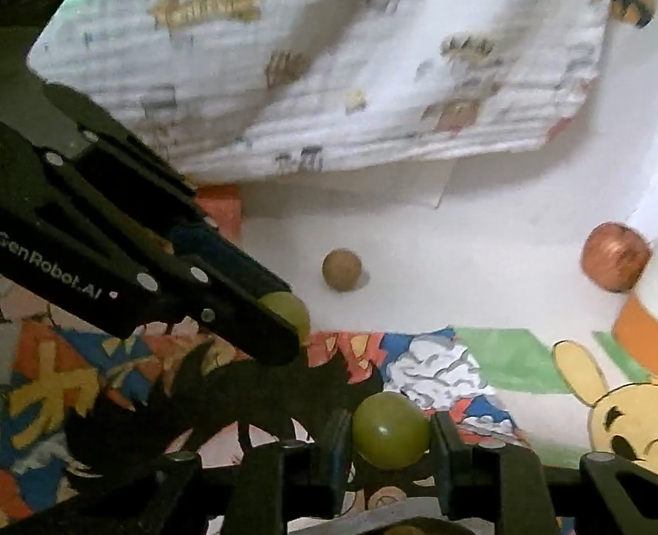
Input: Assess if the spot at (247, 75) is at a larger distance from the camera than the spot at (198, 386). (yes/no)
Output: Yes.
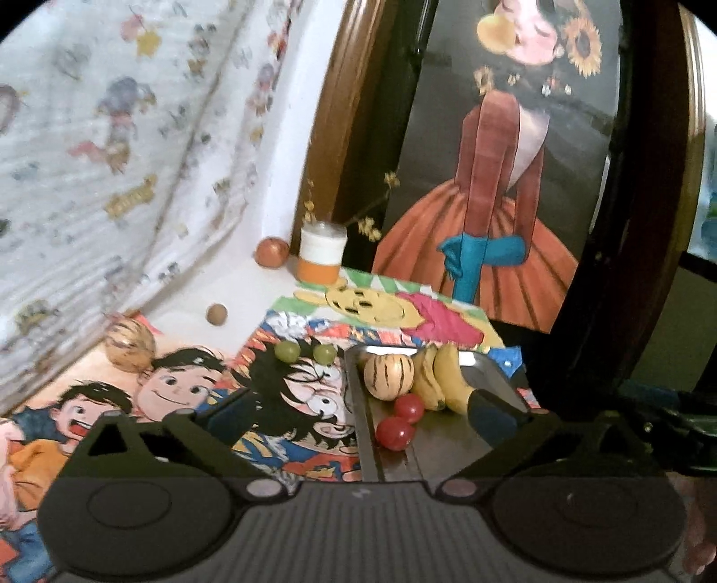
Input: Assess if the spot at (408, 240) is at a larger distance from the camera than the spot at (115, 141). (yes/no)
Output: Yes.
